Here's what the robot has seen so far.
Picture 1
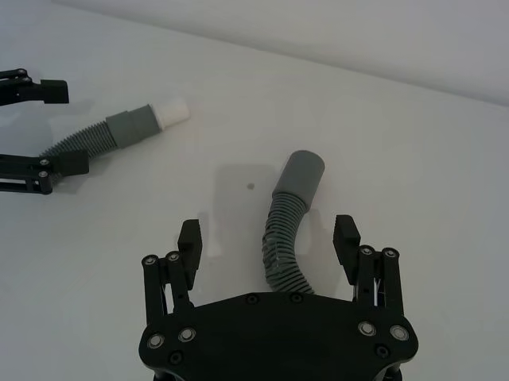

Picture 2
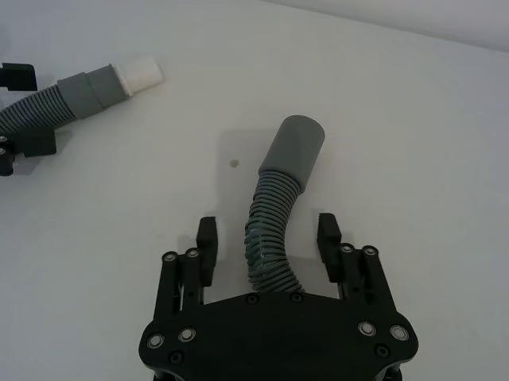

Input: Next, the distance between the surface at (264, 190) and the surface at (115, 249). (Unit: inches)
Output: 3.4
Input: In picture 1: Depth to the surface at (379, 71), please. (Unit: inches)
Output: 12.9
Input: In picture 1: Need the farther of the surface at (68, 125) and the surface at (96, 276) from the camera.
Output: surface at (68, 125)
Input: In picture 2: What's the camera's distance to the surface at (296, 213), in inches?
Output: 6.7
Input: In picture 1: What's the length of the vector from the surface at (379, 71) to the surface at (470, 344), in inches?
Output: 10.3
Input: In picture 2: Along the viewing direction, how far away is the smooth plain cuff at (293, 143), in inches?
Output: 6.0
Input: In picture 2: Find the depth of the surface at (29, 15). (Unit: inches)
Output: 10.1
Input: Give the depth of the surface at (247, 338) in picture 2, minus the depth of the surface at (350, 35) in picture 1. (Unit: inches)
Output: -8.4
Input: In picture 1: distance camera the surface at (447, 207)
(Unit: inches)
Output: 8.8
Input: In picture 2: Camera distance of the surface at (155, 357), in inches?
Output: 3.7
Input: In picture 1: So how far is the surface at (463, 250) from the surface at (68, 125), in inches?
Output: 13.1
